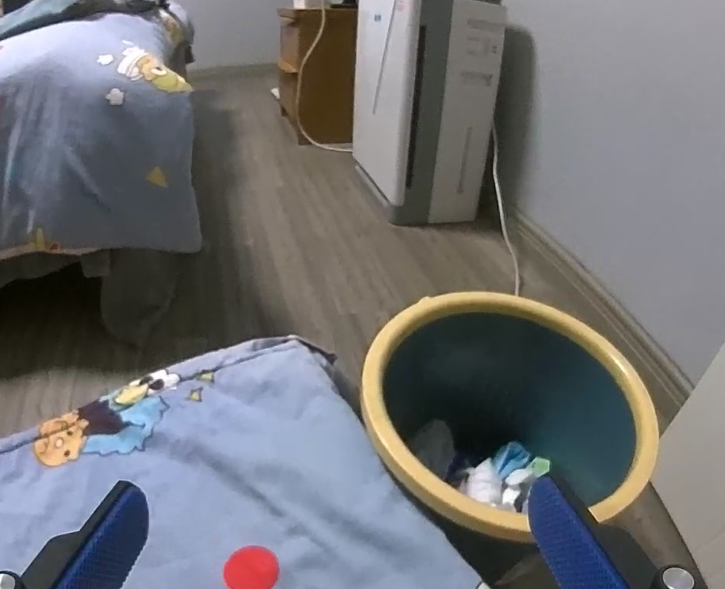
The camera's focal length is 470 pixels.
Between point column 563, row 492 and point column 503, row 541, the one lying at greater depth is point column 503, row 541.
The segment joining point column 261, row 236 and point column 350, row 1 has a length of ninety-six centimetres.
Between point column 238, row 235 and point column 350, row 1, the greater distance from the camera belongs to point column 350, row 1.
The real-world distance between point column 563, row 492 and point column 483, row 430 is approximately forty-six centimetres.
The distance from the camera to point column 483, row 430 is fifty-three centimetres.
